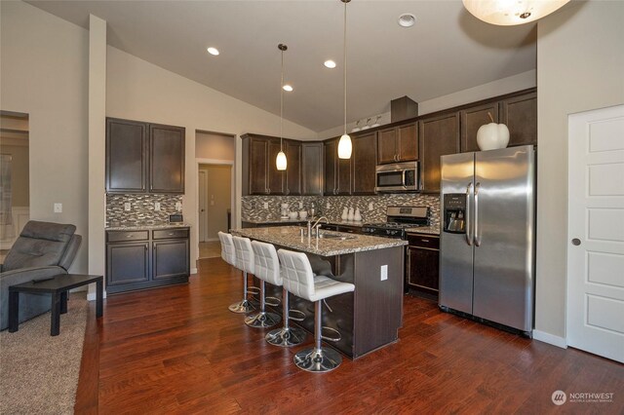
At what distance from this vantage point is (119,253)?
4418mm

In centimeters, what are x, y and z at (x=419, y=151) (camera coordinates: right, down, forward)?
(161, -84, 458)

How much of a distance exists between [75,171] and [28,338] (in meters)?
2.51

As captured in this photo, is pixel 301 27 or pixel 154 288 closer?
pixel 301 27

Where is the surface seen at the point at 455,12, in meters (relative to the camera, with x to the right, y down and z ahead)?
(1.41, -1.91, 2.99)

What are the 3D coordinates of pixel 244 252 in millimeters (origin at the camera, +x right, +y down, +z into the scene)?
(-691, 463, 3125)

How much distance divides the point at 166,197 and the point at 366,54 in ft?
12.9

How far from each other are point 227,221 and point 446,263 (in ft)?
23.1

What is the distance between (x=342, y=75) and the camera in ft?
14.9

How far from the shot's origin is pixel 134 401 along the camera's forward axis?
202 cm

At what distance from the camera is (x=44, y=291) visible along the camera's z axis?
3029mm

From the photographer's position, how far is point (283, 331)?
115 inches

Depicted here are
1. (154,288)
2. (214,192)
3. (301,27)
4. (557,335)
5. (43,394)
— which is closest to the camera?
(43,394)

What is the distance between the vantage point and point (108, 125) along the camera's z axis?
14.7 ft

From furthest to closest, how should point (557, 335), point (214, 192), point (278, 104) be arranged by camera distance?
point (214, 192) → point (278, 104) → point (557, 335)

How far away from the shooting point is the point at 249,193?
5.87 metres

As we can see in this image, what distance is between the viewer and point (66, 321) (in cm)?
334

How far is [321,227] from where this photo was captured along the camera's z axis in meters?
6.11

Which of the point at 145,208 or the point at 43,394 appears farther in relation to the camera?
the point at 145,208

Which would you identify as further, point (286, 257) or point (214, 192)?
point (214, 192)

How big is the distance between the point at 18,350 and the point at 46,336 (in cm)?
27

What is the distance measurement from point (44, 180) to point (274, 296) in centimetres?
365

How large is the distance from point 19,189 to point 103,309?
5165 mm
